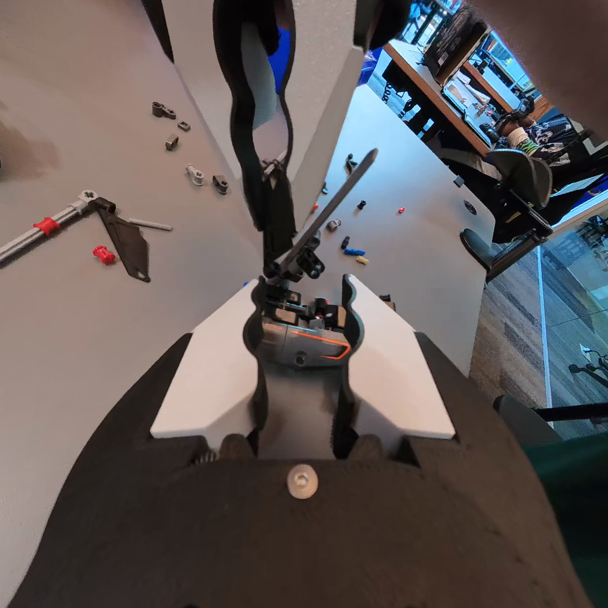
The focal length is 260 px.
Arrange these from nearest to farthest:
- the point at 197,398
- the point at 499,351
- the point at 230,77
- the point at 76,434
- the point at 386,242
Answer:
1. the point at 197,398
2. the point at 230,77
3. the point at 76,434
4. the point at 386,242
5. the point at 499,351

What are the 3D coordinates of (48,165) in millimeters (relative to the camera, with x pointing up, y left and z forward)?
(84, 155, 155)

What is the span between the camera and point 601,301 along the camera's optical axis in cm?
327.0

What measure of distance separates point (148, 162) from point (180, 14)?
0.428ft

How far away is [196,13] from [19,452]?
0.565 feet

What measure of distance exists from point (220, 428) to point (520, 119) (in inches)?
85.41

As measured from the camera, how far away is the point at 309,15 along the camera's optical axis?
0.076m

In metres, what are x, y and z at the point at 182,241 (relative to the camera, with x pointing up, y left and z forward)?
(0.043, 0.083, 0.174)

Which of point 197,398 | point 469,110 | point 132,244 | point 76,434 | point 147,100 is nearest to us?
point 197,398

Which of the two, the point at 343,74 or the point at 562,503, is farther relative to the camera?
the point at 562,503

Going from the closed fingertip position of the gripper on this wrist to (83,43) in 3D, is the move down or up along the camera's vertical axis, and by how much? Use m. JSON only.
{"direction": "up", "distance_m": 0.201}

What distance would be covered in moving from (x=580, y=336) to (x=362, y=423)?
3.734 m

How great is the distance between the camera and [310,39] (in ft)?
0.258

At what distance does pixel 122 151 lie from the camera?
0.184m

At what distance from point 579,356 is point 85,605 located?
3434 millimetres

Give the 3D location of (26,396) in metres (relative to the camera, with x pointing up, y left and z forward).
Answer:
(-0.039, 0.118, 0.108)

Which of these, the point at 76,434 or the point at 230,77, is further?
the point at 76,434

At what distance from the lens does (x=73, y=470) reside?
0.054 m

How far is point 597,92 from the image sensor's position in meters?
0.180

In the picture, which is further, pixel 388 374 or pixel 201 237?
pixel 201 237

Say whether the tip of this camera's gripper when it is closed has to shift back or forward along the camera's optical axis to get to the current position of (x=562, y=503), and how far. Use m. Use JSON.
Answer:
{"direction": "forward", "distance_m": 0.027}

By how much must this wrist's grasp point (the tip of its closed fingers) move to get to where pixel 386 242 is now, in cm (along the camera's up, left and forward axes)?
(5.6, -9.6, 14.4)

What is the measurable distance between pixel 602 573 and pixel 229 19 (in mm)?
324

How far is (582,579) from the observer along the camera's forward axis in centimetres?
15.0

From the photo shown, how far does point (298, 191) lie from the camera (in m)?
0.105

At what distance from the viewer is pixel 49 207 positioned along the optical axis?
0.475 feet

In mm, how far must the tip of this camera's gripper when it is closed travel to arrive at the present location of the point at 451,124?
1606
